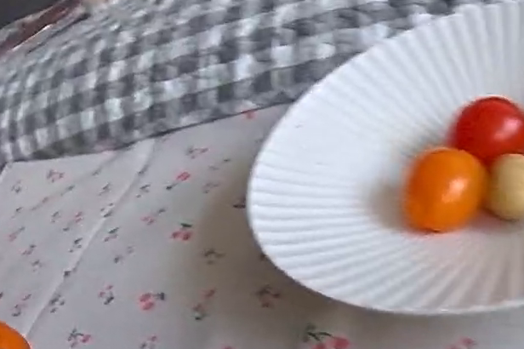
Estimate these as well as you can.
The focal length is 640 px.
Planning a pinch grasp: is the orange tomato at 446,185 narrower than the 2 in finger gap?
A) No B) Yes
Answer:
B) Yes
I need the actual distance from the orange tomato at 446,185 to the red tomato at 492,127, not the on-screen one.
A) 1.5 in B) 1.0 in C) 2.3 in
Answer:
A) 1.5 in
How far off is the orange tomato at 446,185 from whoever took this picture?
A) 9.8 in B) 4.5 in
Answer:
A) 9.8 in
